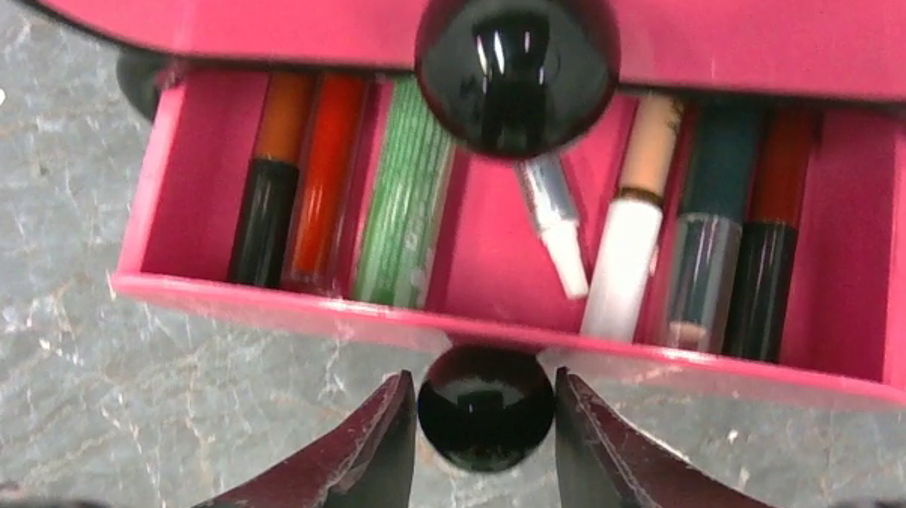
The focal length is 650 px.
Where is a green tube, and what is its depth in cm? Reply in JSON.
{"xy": [416, 158], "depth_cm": 16.0}
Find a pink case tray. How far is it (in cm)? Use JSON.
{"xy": [495, 298], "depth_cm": 17.9}
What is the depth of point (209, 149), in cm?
16.2
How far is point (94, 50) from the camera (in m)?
0.276
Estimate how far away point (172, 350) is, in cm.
24.9
